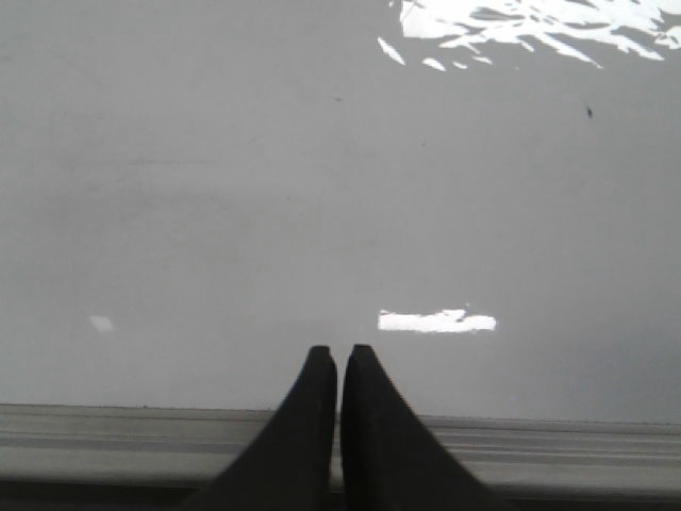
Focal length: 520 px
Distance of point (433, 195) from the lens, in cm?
about 17.3 cm
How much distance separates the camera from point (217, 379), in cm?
about 16.3 cm
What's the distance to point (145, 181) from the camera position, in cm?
about 17.4 cm
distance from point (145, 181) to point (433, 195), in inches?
about 3.7 in
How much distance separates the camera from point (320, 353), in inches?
about 4.3 in
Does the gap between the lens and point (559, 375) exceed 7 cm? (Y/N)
Y
